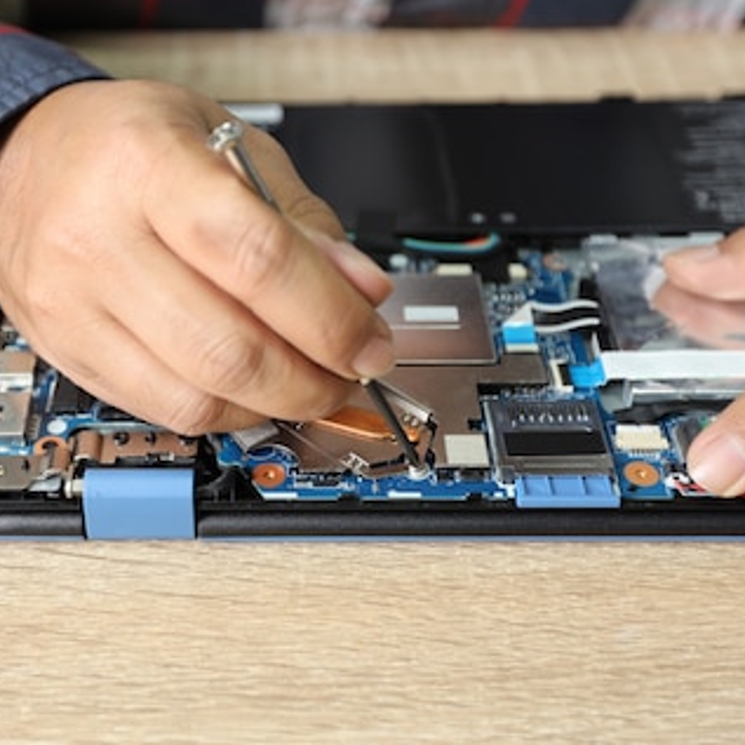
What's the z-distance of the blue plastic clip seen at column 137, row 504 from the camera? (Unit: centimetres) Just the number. 56.0
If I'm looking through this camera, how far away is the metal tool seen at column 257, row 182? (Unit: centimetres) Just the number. 54.5
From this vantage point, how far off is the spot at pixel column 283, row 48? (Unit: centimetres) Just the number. 81.5
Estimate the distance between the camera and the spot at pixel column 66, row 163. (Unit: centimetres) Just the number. 58.9
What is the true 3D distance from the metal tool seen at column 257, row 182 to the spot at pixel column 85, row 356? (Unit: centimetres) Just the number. 7.7
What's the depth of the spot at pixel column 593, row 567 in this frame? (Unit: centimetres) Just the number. 55.7
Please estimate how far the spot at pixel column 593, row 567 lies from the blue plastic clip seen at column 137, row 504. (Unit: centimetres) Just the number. 12.5
